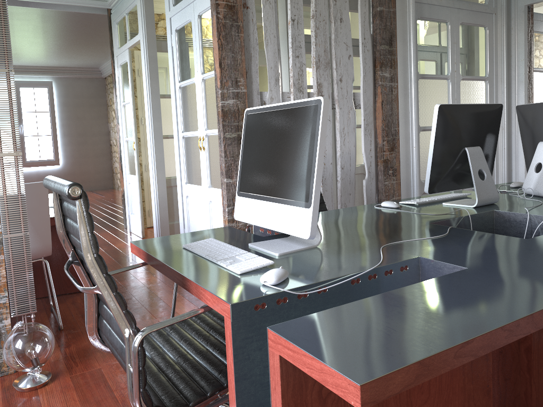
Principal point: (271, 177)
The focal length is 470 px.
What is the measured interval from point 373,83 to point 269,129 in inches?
80.7

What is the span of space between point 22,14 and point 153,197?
3760 millimetres

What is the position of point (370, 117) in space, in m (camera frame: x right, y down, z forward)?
(0.73, -0.44, 3.43)

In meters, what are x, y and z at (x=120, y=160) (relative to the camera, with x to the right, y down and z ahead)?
(-1.98, -0.21, 6.14)

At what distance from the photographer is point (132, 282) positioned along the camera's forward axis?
12.4ft

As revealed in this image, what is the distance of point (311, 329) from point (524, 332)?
1.38 ft

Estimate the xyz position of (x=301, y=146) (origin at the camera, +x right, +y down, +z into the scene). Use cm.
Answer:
(9, -9, 143)

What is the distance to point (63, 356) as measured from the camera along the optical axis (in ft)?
8.18

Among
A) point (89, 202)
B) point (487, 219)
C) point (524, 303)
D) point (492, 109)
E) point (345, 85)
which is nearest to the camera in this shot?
point (524, 303)

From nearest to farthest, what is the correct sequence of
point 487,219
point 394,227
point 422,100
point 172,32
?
point 394,227, point 487,219, point 422,100, point 172,32

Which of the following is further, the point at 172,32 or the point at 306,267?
the point at 172,32

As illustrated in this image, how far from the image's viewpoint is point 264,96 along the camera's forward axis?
2.97 meters

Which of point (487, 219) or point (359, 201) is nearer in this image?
point (487, 219)

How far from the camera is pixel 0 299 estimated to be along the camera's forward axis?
229 cm

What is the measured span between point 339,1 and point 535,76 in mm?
2467

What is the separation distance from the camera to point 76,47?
903 centimetres

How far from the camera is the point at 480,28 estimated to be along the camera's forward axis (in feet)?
13.3

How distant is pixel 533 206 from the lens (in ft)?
6.90

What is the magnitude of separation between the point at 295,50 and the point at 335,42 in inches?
13.8

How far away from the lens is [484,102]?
4.13 metres

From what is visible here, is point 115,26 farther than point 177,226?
Yes

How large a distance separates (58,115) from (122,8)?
22.5 feet

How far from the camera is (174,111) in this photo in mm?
4180
